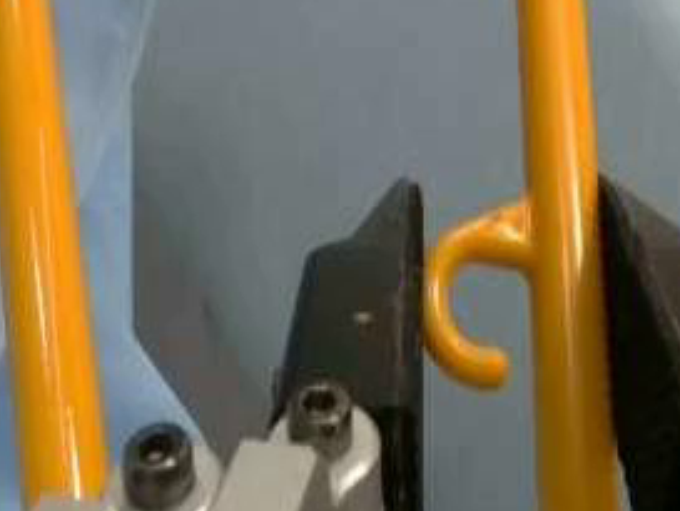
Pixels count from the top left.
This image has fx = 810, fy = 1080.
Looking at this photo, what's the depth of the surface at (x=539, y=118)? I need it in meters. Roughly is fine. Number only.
0.13

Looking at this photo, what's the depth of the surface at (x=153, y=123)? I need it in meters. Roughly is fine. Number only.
0.64

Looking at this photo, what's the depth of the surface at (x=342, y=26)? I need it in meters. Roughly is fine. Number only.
0.58

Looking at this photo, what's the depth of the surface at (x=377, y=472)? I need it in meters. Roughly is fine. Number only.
0.09

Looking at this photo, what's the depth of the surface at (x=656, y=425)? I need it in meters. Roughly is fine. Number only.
0.10

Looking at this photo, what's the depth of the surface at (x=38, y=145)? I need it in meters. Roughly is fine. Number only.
0.13

